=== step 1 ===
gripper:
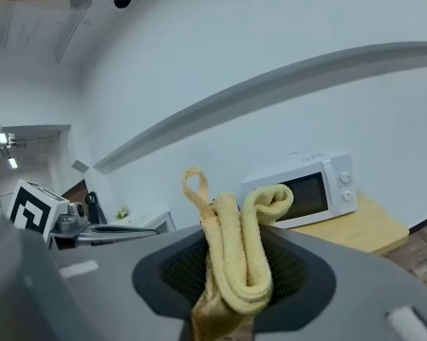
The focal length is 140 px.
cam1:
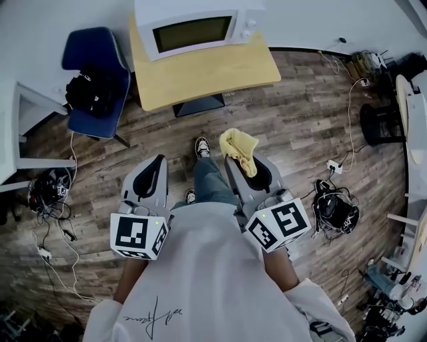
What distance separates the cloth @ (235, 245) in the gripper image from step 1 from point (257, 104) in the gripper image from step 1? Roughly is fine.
About 38 inches, straight-line.

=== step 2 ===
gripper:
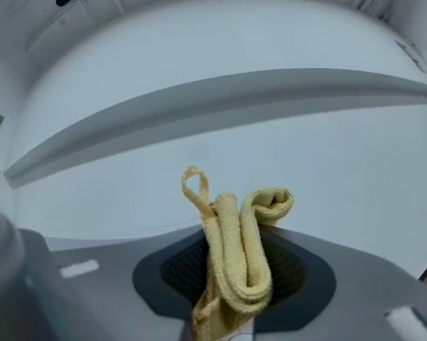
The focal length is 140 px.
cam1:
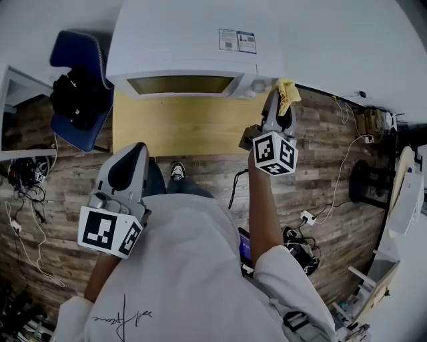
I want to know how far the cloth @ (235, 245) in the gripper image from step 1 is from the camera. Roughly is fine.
I'd estimate 3 inches.

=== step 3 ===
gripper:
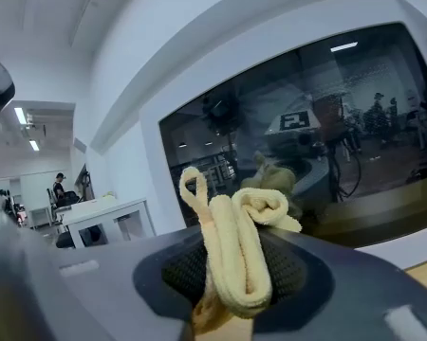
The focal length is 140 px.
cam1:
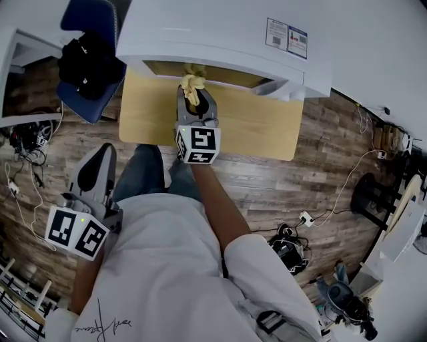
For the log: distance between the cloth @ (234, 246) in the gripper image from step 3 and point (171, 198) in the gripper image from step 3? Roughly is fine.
Straight line: 5 inches.

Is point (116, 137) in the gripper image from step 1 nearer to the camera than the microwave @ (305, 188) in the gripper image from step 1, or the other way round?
It's the microwave @ (305, 188) in the gripper image from step 1.

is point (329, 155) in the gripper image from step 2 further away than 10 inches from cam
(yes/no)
yes

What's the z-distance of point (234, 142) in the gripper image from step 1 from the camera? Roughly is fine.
Point (234, 142) in the gripper image from step 1 sits about 39 inches away.

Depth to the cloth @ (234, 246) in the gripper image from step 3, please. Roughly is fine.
3 inches.

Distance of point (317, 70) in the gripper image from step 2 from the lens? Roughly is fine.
It's about 19 inches away.

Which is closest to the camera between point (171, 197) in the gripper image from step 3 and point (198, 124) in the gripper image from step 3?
Point (198, 124) in the gripper image from step 3 is closest.

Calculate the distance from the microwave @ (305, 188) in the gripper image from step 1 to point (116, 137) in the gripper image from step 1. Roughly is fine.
About 65 inches, straight-line.

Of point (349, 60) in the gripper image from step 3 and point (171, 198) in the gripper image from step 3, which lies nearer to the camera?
Point (349, 60) in the gripper image from step 3 is closer.

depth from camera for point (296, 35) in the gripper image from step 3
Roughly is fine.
Maybe 3 inches.

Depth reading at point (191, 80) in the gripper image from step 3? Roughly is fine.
The depth is 5 inches.

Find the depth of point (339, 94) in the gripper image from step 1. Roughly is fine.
Maybe 24 inches.

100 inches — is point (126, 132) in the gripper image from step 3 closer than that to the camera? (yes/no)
yes

